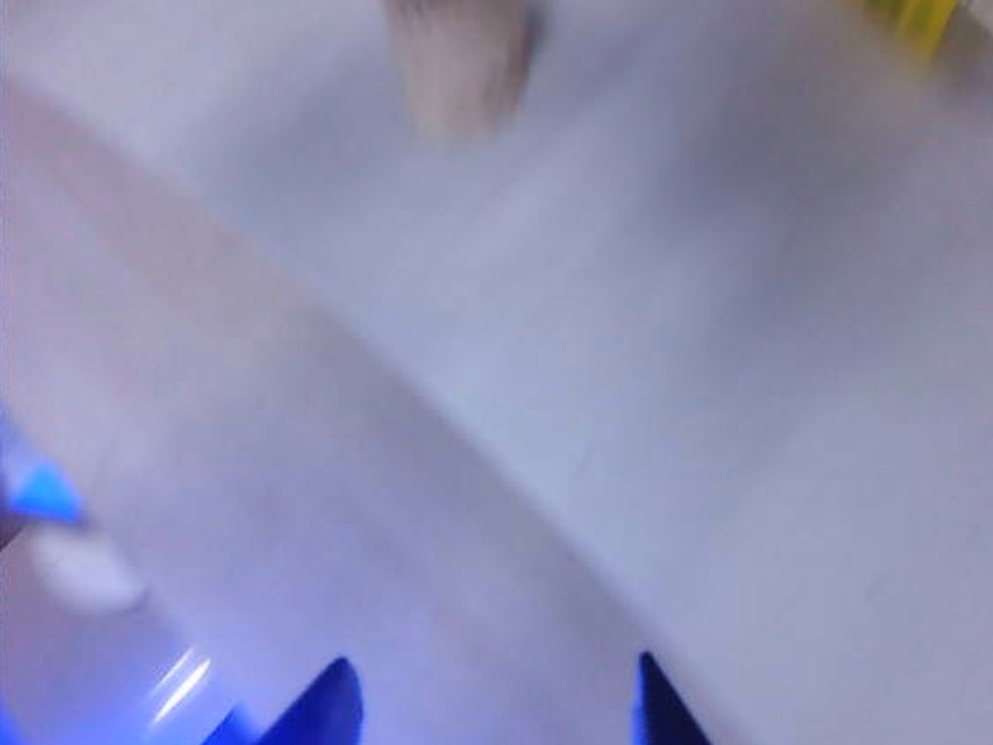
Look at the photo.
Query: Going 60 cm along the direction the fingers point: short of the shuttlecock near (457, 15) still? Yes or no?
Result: No.
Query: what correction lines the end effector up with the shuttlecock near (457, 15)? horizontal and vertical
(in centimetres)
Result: 4.4 left; 2.7 up
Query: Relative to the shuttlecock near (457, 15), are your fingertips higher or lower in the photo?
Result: Lower.
